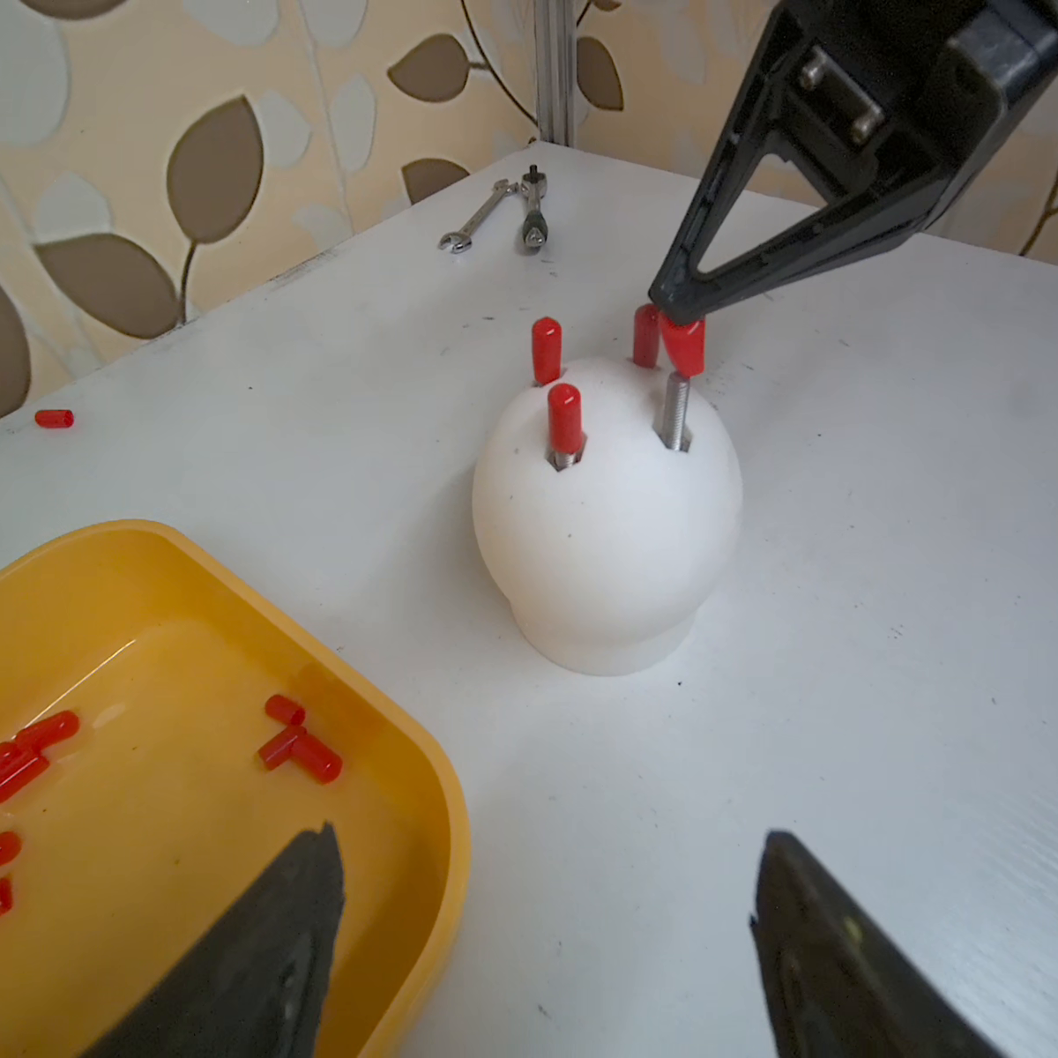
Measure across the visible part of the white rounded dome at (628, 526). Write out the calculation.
Real size ≈ 10.4 cm
Endpoints: (484, 447), (717, 576)
Size in pixels = √((717 − 484)² + (576 − 447)²) = 266 px
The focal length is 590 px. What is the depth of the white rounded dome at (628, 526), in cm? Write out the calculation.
Distance from the camera = focal length × real size ÷ size in pixels = 590 × 10.4 ÷ 266 = 23.1 cm
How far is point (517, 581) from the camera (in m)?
0.24
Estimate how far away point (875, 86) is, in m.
0.17
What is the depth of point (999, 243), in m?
0.55
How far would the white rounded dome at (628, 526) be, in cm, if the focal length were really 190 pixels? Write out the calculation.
Distance from the camera = focal length × real size ÷ size in pixels = 190 × 10.4 ÷ 266 = 7.4 cm
